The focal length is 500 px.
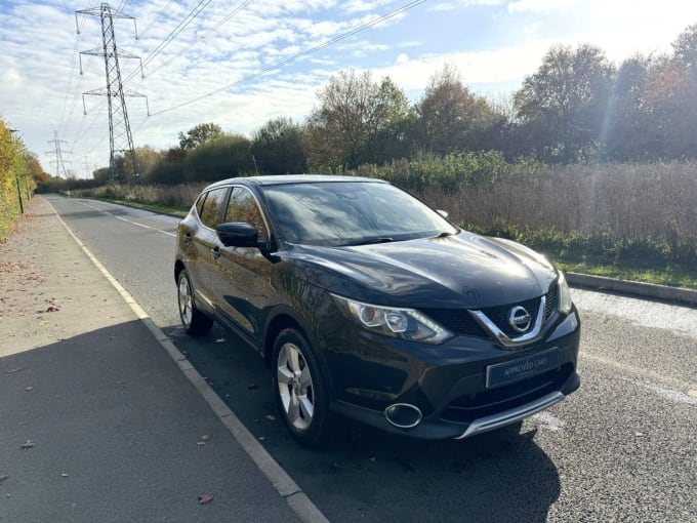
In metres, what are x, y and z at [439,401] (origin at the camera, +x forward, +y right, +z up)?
(2.64, 0.48, -0.73)

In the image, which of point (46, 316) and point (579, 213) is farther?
point (579, 213)

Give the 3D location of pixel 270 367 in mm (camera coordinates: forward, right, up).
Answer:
(3715, -579, -784)

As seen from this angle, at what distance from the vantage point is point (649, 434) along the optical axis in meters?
3.31

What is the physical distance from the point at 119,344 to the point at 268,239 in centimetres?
297

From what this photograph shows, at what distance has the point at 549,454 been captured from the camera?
312 cm

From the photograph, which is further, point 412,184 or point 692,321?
point 412,184

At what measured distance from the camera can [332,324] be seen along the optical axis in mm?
2893

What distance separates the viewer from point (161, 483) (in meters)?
2.98

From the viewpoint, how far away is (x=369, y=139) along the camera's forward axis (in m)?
45.1

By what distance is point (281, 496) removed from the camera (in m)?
2.80

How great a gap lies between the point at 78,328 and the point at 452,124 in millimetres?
40393

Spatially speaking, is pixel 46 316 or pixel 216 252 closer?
pixel 216 252

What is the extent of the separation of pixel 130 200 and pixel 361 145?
28.3 metres

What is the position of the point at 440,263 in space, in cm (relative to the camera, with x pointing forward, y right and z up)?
(316, 58, -1)

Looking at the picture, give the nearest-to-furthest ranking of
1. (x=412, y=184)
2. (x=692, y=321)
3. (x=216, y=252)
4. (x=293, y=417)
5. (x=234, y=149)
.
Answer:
(x=293, y=417)
(x=216, y=252)
(x=692, y=321)
(x=412, y=184)
(x=234, y=149)

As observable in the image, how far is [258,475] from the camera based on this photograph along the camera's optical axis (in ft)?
9.94

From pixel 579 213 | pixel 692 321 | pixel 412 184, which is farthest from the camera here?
pixel 412 184

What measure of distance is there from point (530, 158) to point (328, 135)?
33.9 meters

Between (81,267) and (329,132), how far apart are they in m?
37.2

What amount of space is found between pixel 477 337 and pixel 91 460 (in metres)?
2.58

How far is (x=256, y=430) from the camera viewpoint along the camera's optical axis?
3.61 meters

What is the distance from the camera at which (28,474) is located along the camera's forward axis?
3.12 meters
